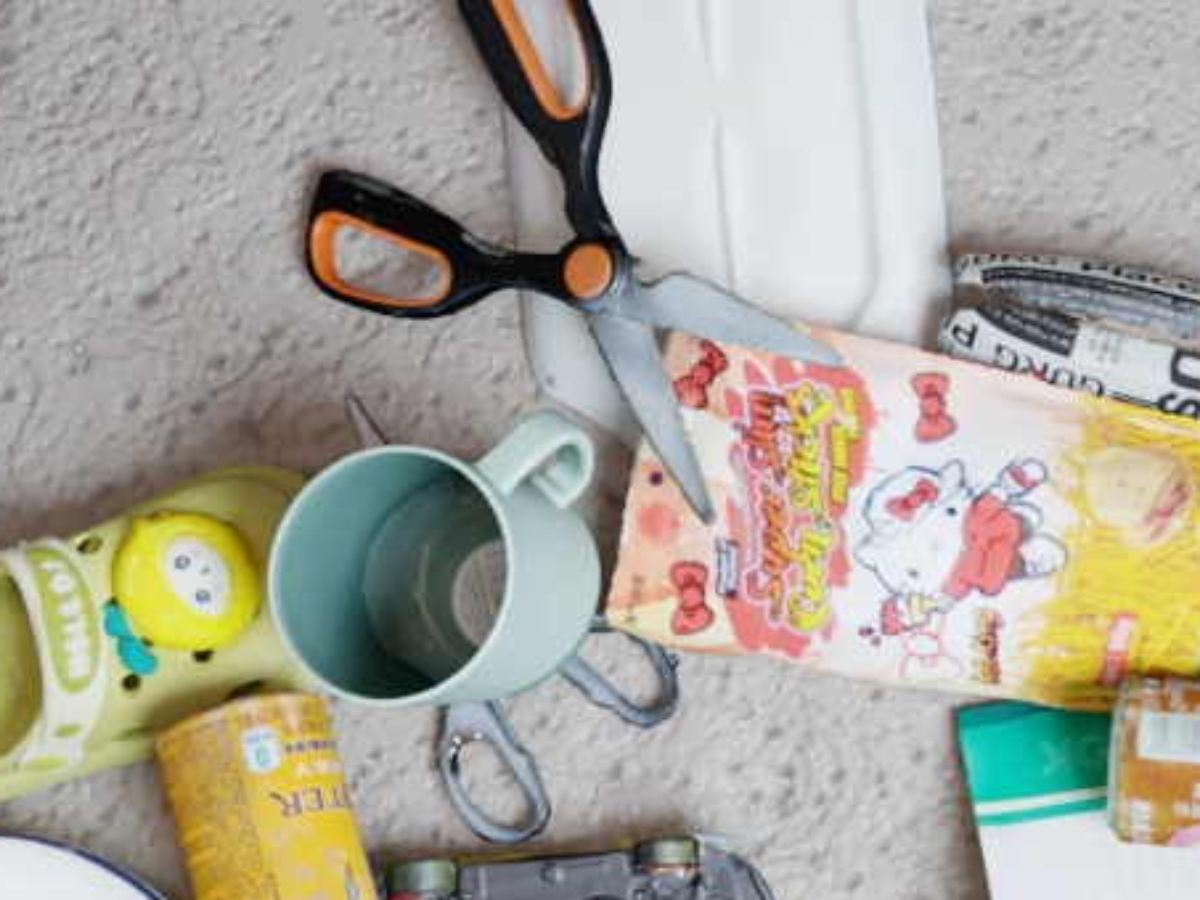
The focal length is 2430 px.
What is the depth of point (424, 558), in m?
0.77
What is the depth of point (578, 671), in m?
0.87
